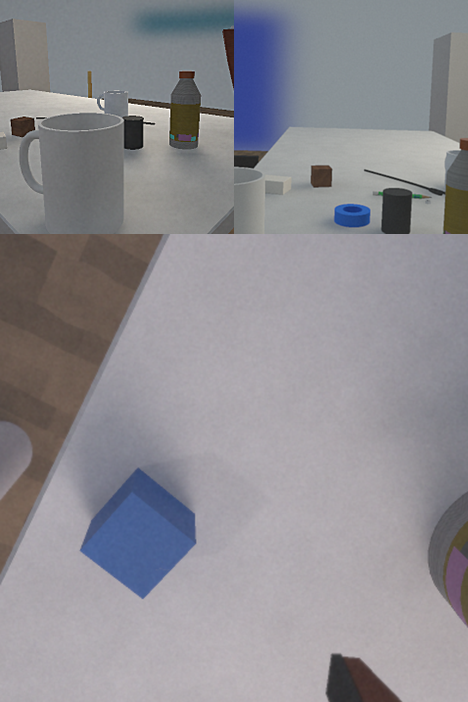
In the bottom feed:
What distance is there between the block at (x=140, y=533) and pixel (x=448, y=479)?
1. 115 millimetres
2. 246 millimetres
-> 1
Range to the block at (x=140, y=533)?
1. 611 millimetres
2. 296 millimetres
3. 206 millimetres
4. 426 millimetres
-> 3
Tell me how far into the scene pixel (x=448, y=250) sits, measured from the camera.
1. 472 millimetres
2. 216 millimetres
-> 2
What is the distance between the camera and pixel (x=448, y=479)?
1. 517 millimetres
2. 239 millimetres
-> 2
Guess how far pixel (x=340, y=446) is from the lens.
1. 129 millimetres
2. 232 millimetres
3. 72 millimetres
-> 2
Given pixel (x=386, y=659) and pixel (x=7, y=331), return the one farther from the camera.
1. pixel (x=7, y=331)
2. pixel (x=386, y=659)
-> 1
